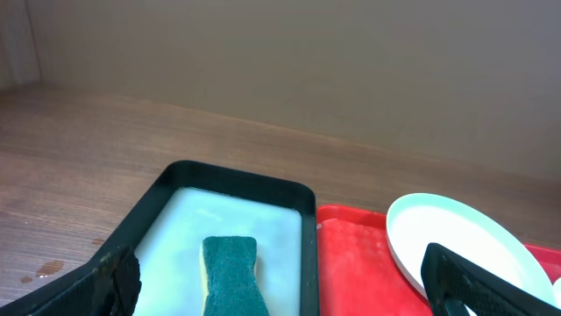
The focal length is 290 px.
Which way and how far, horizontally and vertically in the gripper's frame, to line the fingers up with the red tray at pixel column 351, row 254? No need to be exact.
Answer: right 0.08 metres / down 0.18 metres
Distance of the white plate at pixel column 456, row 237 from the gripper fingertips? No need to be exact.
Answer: ~0.38 metres
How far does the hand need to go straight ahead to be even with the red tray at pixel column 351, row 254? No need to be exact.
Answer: ~0.18 metres
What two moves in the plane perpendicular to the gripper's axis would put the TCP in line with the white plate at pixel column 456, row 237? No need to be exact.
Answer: right 0.24 metres / down 0.19 metres
